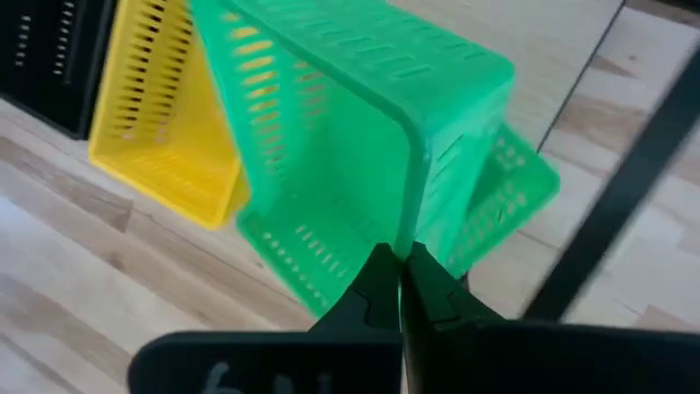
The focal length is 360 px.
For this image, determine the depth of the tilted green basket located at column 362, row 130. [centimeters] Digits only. 18.1
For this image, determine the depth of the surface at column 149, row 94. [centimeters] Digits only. 25.2
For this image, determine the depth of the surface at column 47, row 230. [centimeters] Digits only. 41.8
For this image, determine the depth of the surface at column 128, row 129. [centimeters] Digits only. 24.8
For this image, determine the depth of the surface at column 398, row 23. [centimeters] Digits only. 11.6
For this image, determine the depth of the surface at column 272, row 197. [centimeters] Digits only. 20.8
